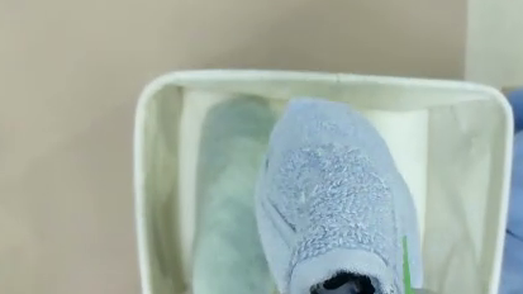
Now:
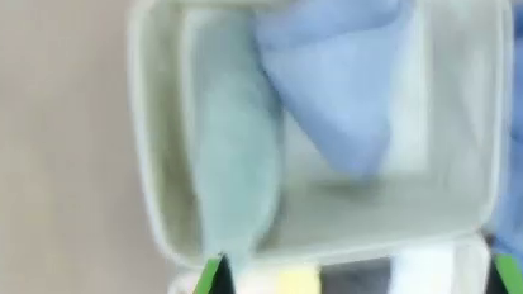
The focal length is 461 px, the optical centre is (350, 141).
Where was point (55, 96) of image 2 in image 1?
[45, 163]
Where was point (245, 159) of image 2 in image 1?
[244, 260]
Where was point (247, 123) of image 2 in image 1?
[248, 222]
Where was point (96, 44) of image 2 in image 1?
[92, 115]
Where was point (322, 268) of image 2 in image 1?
out of view
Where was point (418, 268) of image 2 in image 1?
out of view
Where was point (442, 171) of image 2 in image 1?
[436, 270]
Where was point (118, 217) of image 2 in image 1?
[102, 292]
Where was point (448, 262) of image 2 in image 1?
out of view
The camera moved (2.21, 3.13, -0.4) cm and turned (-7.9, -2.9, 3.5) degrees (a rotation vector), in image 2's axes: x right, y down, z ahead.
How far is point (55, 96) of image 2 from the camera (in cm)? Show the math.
Same point in image 1: (45, 163)
Lens distortion: too large to triangulate
Depth ≈ 40.9 cm
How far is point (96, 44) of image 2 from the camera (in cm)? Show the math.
Same point in image 1: (92, 115)
Lens distortion: too large to triangulate
Depth ≈ 40.7 cm
